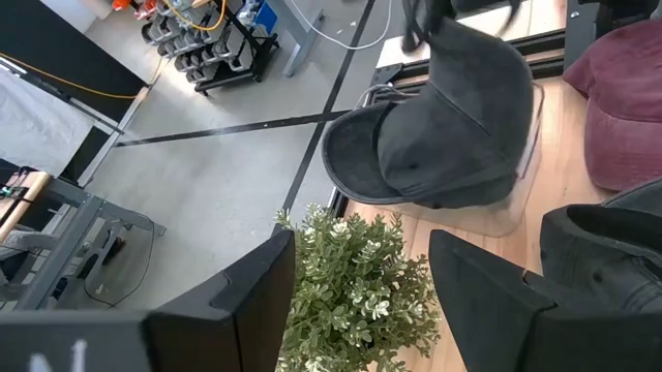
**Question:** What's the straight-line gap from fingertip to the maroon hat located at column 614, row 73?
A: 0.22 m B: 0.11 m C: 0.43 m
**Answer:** C

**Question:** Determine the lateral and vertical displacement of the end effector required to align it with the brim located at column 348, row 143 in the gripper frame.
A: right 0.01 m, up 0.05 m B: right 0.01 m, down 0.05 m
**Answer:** B

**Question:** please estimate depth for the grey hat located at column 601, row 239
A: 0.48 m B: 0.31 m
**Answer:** B

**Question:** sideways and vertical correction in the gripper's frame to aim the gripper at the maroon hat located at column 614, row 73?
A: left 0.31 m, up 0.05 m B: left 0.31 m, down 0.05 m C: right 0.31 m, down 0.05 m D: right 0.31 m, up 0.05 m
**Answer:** D

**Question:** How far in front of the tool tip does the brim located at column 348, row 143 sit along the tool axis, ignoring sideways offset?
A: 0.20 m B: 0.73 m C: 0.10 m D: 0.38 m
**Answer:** D

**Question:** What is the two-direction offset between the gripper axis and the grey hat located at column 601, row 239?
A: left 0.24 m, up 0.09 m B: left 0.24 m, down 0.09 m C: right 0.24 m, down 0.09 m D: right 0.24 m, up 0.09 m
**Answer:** C

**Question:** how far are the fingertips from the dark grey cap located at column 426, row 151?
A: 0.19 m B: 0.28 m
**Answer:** B

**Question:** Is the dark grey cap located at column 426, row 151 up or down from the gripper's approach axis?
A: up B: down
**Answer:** B

